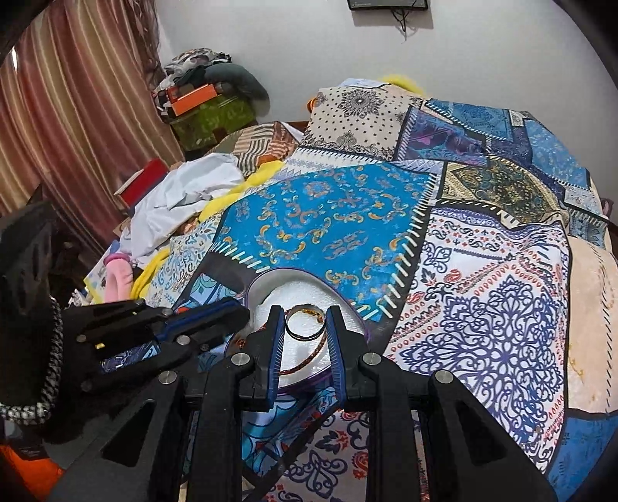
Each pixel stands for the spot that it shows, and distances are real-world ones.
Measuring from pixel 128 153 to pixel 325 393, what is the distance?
1.85 metres

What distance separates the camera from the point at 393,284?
192mm

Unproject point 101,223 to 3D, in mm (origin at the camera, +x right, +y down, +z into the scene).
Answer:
(-1355, -220, 1190)

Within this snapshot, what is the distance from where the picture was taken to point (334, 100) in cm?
47.7

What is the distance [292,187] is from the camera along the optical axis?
0.940 ft

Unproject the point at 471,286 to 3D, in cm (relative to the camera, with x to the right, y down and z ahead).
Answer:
(13.1, 2.4, 15.0)

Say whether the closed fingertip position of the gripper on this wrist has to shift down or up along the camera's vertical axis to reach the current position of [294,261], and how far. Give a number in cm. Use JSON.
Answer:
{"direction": "up", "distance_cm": 3.1}

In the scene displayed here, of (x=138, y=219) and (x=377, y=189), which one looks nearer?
(x=377, y=189)

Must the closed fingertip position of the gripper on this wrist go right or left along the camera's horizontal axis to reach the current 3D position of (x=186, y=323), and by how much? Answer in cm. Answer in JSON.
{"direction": "left", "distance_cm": 6.6}

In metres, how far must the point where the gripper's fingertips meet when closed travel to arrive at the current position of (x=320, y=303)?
0.04

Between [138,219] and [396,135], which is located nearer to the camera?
[396,135]

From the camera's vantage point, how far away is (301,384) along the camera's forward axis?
0.13 metres

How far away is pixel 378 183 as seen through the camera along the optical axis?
0.29 metres

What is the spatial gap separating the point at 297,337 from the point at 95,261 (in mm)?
1841

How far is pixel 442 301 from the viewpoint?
15.9cm

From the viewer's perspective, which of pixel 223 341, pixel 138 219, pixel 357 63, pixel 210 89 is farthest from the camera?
pixel 210 89

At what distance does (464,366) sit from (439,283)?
0.292 feet

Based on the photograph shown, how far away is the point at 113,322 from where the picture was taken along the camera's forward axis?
11.5 cm

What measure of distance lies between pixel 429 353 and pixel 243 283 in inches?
6.67

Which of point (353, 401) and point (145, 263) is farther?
point (145, 263)

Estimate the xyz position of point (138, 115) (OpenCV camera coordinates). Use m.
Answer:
(-1.157, -0.996, 1.180)

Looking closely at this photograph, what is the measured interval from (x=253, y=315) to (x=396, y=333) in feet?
0.37

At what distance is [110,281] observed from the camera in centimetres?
52.0

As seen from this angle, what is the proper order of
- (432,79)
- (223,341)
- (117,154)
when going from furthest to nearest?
1. (117,154)
2. (432,79)
3. (223,341)

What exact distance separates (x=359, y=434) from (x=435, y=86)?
1430 mm

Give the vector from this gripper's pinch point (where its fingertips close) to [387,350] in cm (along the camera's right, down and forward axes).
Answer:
(6.2, 3.2, 2.6)

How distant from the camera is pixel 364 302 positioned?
0.19 meters
